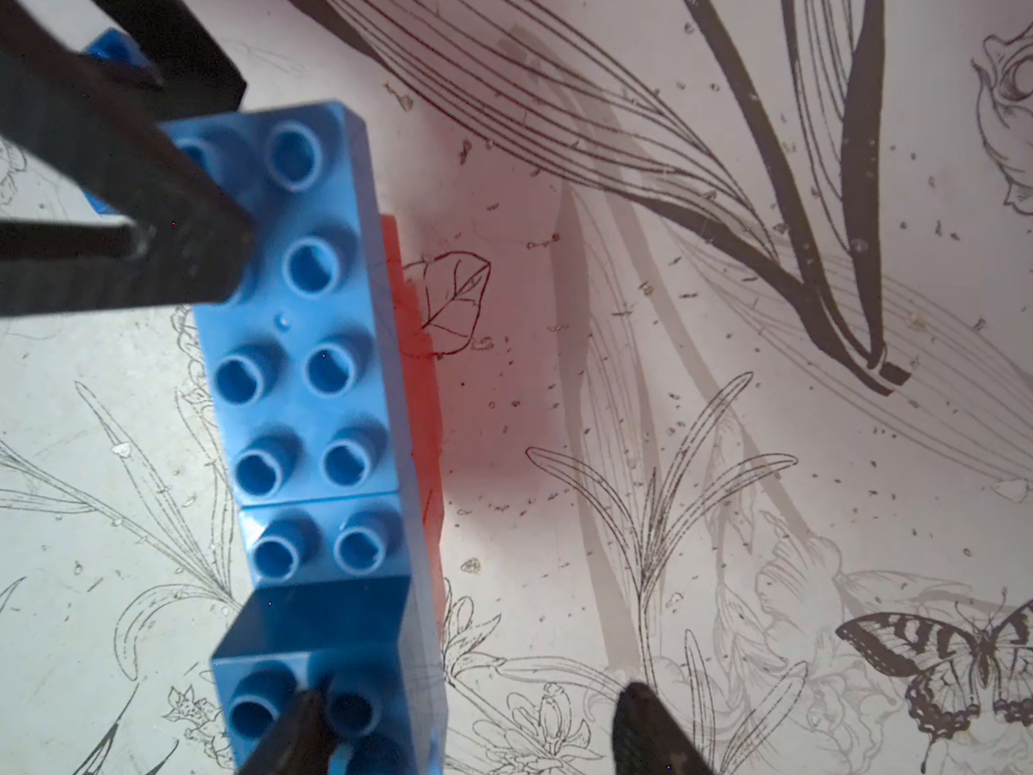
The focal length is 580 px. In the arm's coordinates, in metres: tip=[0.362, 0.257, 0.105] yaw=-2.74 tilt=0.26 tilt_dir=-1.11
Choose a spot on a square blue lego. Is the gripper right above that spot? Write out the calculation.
Square blue lego: pixel (335, 635)
Where the gripper would land: (482, 493)
Gap right in the image ≈ -0.023 m
Gap up in the image ≈ 0.012 m (measured parallel to the ground, though from here the point appears below the landing spot)
Image right, in the arm's axes = (cos(yaw), sin(yaw)) = (cos(-2.74), sin(-2.74)) = (-0.920, -0.391)
Image up, in the arm's axes = (-sin(yaw), cos(yaw)) = (0.391, -0.920)
Move = gap right * image right + gap up * image up = -0.023 * (-0.920, -0.391) + 0.012 * (0.391, -0.920) = (0.026, -0.002) m
New position = tip + move = (0.362, 0.257) + (0.026, -0.002) = (0.388, 0.255) m
Length of the move = sqrt(0.026^2 + (-0.002)^2) = 0.026 m
Lined up (within 0.02 m)? 0.026 >= 0.02, so no
